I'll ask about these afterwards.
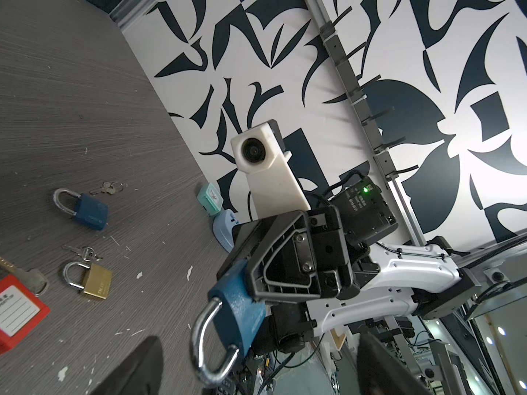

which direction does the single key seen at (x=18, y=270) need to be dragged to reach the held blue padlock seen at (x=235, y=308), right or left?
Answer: Right.
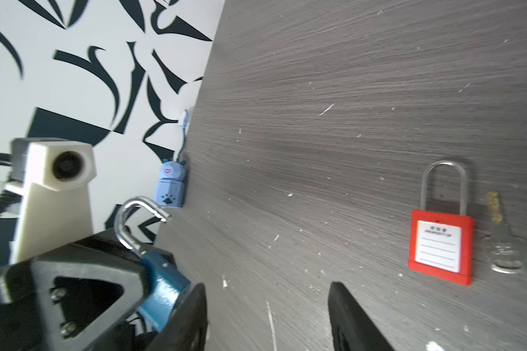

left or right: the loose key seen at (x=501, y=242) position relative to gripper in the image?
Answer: Right.
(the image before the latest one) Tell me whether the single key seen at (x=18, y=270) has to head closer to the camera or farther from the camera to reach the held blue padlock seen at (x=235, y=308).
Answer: Closer.
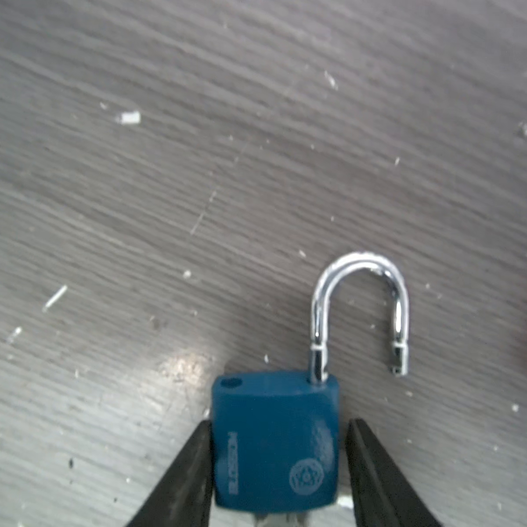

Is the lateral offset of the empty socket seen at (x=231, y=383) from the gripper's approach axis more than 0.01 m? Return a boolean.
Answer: True
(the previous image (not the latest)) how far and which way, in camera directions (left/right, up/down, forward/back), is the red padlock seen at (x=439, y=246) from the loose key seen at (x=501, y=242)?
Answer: Left: 0.036 m, down: 0.006 m and forward: 0.010 m.
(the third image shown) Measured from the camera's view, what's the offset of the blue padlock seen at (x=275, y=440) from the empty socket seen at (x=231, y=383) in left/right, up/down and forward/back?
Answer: Right: 0.014 m, down: 0.011 m and back: 0.009 m.
